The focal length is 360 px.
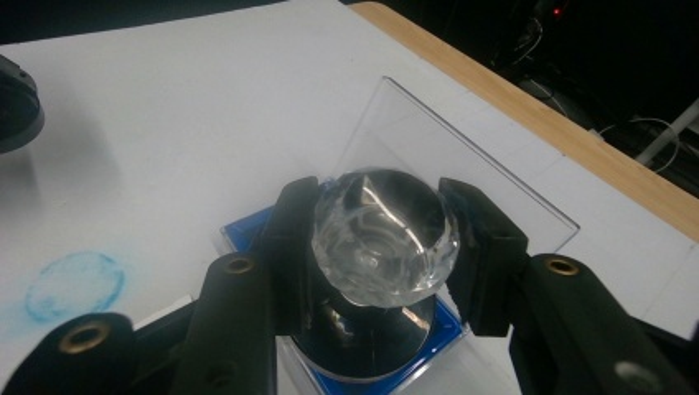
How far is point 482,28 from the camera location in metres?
1.346

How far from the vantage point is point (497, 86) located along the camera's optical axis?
0.450m

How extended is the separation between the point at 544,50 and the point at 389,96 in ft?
6.243

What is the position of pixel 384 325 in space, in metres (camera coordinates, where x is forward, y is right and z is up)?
(0.097, 0.010, -0.035)

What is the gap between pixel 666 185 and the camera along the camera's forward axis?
1.207ft

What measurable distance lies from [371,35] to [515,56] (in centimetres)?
152.5

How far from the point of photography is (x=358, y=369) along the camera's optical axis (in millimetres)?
96

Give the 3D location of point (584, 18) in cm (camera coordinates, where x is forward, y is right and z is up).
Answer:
(160.2, 106.2, 80.6)

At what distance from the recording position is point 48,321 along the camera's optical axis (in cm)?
19.1

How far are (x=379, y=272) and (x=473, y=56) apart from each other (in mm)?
1557

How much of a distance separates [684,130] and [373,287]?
1772 millimetres

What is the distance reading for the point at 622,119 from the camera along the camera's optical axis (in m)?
1.515

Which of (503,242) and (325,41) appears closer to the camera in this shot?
(503,242)

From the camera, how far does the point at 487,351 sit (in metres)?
0.211

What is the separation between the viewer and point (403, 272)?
8.2 centimetres

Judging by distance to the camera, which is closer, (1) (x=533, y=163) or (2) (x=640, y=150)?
(1) (x=533, y=163)

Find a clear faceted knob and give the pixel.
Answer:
[383,236]

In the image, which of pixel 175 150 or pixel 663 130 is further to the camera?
pixel 663 130
